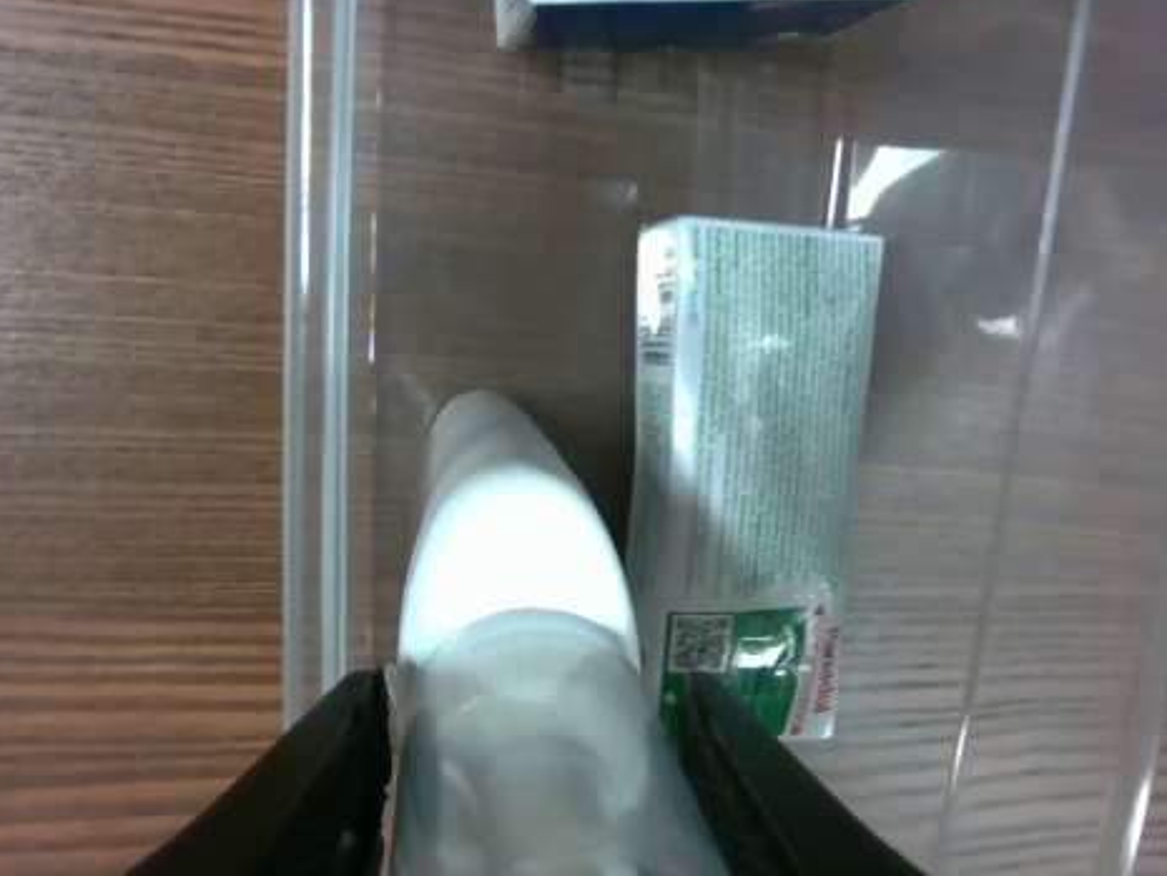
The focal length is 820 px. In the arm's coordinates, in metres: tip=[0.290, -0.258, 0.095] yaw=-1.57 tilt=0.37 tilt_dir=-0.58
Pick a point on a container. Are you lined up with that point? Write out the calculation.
Container: at (1035, 126)
Where the gripper would land: (529, 714)
Offset right in the picture: about 0.157 m
Offset up in the picture: about 0.096 m
Picture right, in the arm's axes = (cos(yaw), sin(yaw)) = (cos(-1.57), sin(-1.57)) = (0.001, -1.000)
Picture up, in the arm's axes = (-sin(yaw), cos(yaw)) = (1.000, 0.001)
Move = offset right * picture right + offset up * picture up = 0.157 * (0.001, -1.000) + 0.096 * (1.000, 0.001) = (0.096, -0.157) m
Target = tip + move = (0.290, -0.258) + (0.096, -0.157) = (0.386, -0.415) m
Distance to move = sqrt(0.096^2 + (-0.157)^2) = 0.184 m
Lined up (within 0.02 m)? 0.184 >= 0.02, so no
